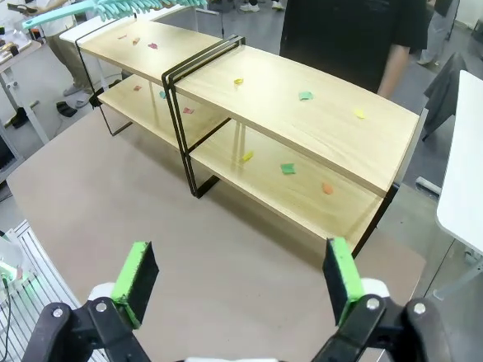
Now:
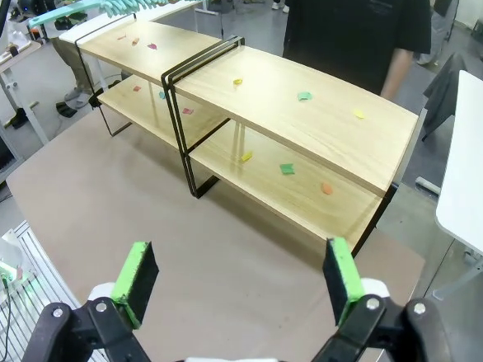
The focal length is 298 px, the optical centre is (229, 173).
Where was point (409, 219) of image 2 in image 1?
[409, 219]
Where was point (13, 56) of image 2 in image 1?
[14, 55]
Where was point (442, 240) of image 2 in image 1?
[442, 240]
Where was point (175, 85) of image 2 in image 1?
[176, 84]
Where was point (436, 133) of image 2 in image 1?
[437, 132]
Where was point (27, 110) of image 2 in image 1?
[27, 109]
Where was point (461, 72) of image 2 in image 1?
[461, 72]
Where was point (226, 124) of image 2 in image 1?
[226, 124]
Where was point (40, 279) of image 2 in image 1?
[41, 278]
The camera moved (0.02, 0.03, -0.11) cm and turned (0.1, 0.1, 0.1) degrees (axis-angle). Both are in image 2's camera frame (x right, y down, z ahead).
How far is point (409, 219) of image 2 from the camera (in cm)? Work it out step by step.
In image 1: (409, 219)
Lens distortion: too large to triangulate
Depth by eye ≈ 133.5 cm
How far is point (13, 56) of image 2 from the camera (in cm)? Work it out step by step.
In image 1: (14, 55)
Lens distortion: too large to triangulate
Depth by eye ≈ 157.8 cm
